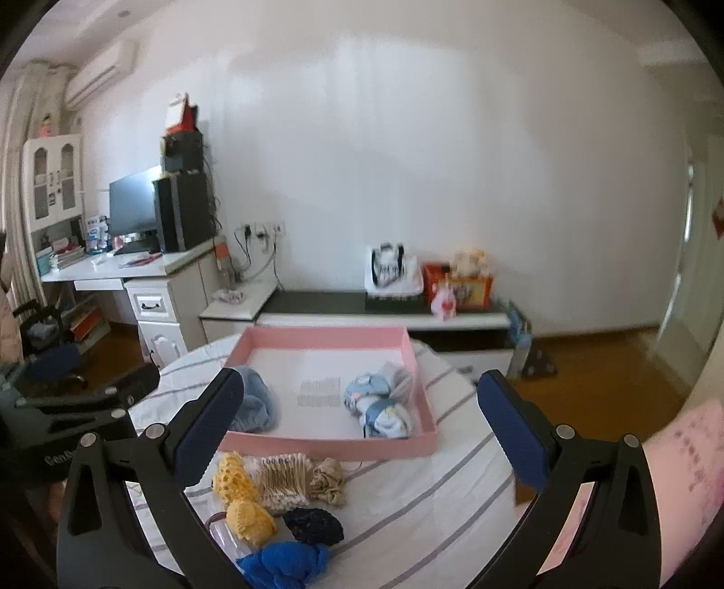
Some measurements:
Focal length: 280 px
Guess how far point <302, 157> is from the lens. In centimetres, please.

121.9 cm.

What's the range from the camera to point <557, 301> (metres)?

1.478 m.

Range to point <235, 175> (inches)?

49.3 in.

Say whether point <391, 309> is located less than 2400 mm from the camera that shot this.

Yep.

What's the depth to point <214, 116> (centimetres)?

112.1 cm.

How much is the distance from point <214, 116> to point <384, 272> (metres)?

1.236 m.

